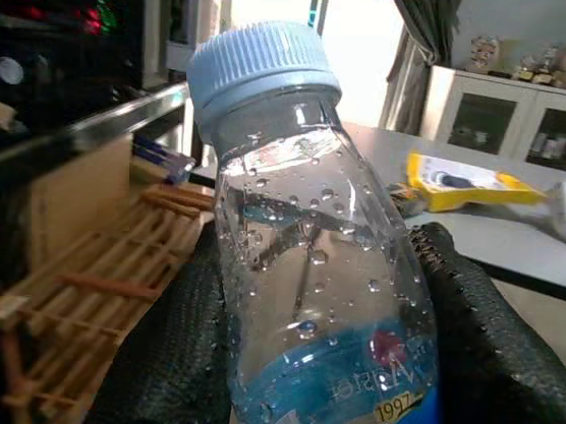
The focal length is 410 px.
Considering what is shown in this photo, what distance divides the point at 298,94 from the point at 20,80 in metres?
0.908

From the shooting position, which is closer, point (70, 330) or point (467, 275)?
point (467, 275)

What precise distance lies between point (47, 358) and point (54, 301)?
165 millimetres

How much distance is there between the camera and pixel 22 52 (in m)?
0.785

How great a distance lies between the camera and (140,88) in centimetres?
103.1

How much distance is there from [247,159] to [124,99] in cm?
99.3

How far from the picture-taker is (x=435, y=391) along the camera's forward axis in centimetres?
6.4

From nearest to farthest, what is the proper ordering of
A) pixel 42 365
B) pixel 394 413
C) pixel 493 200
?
pixel 394 413 < pixel 493 200 < pixel 42 365

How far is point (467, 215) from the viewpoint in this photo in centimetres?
59.1

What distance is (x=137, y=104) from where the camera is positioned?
989 mm

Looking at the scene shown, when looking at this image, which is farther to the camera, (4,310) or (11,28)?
(11,28)

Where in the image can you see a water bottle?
(317,275)

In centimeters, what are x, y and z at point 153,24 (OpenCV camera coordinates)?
(-31.9, -46.1, 101.7)

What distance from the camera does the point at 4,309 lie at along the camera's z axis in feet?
2.032

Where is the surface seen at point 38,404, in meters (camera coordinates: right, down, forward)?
(-0.426, 0.335, 0.727)

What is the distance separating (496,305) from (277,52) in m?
0.056

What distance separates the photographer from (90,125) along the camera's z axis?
81.8 centimetres

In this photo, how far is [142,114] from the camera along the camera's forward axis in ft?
3.364
